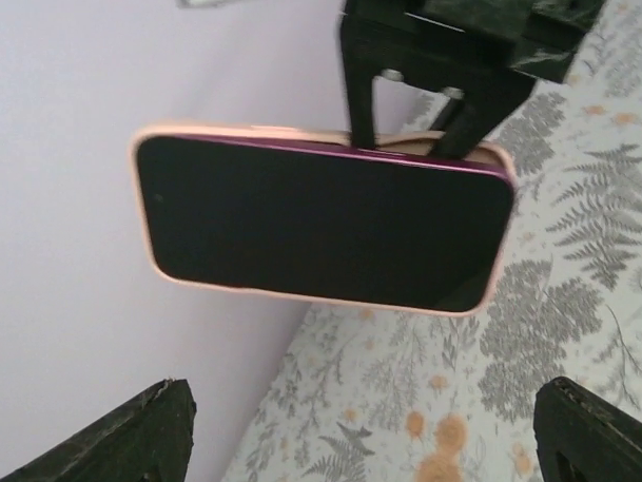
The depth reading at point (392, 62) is 14.2 centimeters.
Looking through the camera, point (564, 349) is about 37.6 centimeters away.
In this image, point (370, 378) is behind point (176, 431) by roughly 40.4 centimeters.
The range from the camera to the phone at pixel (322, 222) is 18.2 centimeters.
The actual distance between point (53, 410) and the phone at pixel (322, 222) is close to 40.0 centimeters.
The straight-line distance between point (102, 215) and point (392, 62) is 38.1 centimeters.
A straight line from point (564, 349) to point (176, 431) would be 37.6 centimeters long.
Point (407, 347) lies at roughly 48.2 centimeters from the camera.
